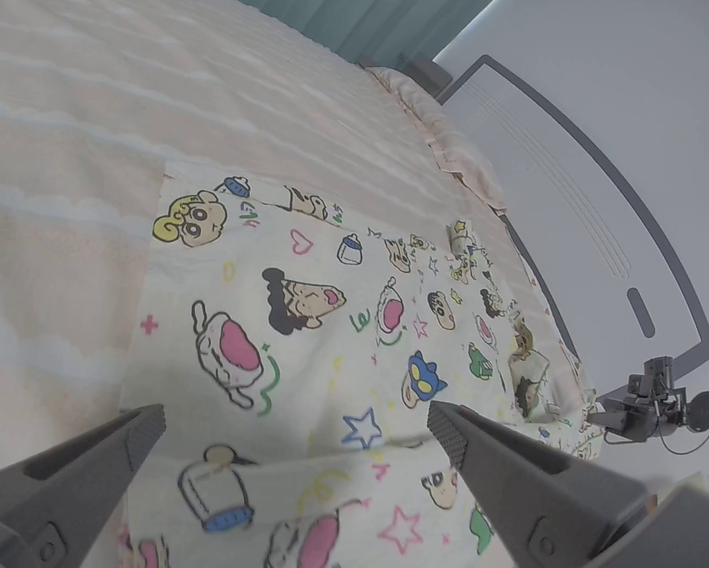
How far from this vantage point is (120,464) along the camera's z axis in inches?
2.04

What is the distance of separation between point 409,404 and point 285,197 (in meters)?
0.184

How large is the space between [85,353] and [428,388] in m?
0.231

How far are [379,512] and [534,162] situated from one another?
121.4cm

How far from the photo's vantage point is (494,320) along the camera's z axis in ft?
1.343

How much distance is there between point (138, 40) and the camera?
0.195 meters

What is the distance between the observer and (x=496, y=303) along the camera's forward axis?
42.7 centimetres

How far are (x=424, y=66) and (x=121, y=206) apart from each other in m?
1.706

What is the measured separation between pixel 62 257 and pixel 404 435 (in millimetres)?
222

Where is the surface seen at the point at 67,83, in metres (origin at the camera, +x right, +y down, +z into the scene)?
(-0.220, -0.164, 0.116)

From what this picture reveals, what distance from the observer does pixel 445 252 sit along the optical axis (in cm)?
38.8

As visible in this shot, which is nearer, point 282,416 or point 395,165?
point 282,416

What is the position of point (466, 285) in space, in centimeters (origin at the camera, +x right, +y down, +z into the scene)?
(16.2, 0.3, 40.3)

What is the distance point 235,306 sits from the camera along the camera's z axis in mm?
143

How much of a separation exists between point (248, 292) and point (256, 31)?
69.6 centimetres

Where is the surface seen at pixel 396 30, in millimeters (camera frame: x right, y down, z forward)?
(297, -1344, 1194)

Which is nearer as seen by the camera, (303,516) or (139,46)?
(303,516)

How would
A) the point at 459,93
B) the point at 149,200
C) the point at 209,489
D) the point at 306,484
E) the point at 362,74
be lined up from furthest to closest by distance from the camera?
1. the point at 459,93
2. the point at 362,74
3. the point at 149,200
4. the point at 306,484
5. the point at 209,489

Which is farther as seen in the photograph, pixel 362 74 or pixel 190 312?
pixel 362 74

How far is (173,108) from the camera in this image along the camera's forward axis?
0.184 meters

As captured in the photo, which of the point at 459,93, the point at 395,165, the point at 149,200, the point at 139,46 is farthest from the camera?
the point at 459,93

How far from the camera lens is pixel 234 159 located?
205 millimetres

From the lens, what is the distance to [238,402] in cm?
11.9
